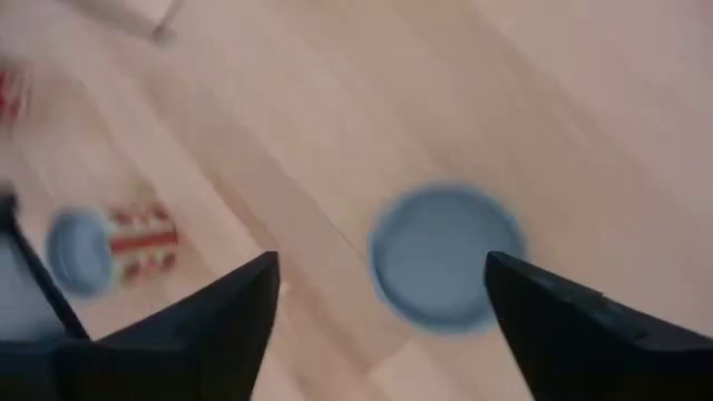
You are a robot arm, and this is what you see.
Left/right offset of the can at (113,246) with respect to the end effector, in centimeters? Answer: 16.6 cm to the left or so.
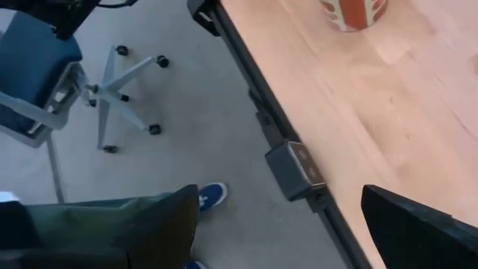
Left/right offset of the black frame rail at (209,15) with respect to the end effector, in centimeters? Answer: 7.4 cm to the left or so.
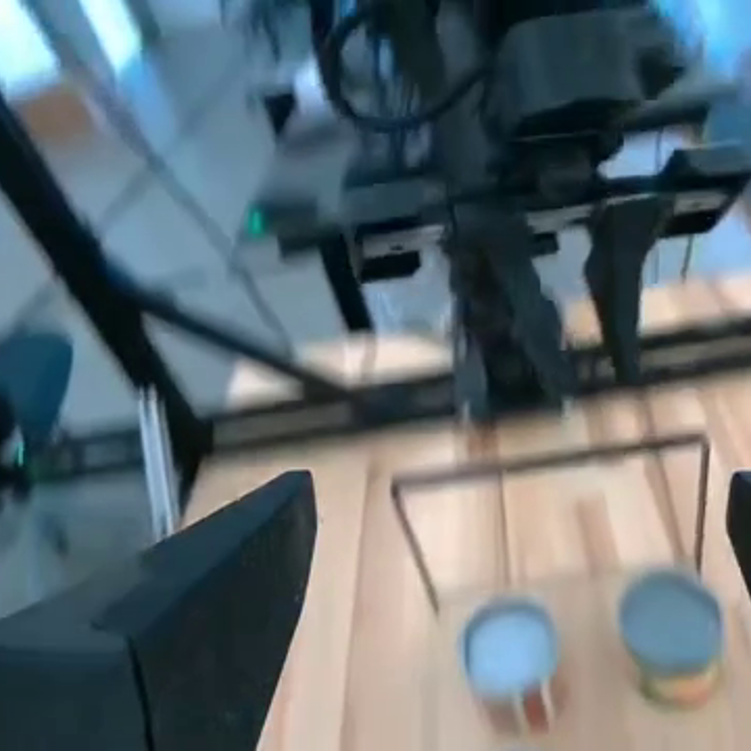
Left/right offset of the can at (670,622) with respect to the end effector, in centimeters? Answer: 11.7 cm to the right or so.
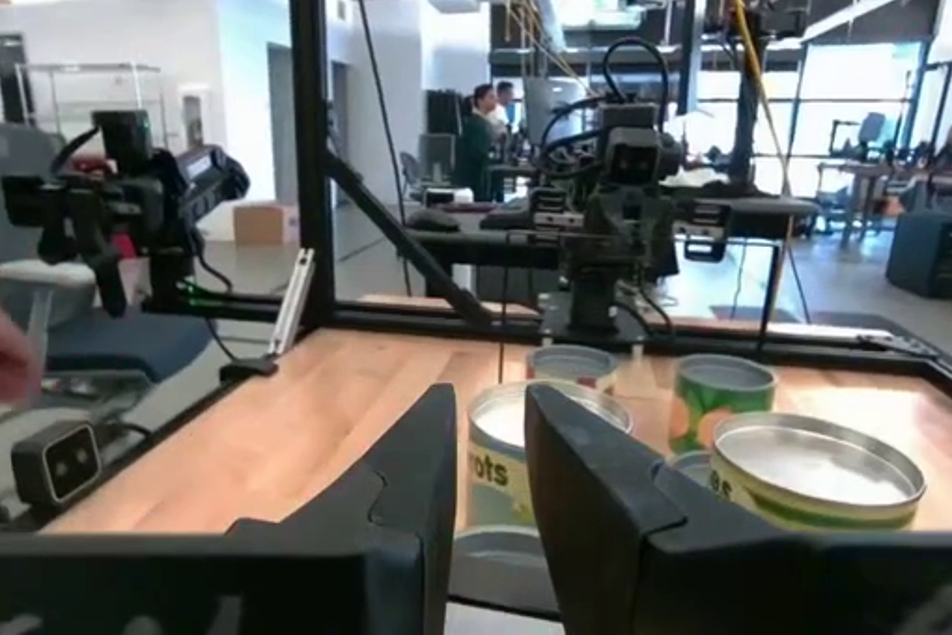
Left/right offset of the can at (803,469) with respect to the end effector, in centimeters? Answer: 12.4 cm to the right or so.
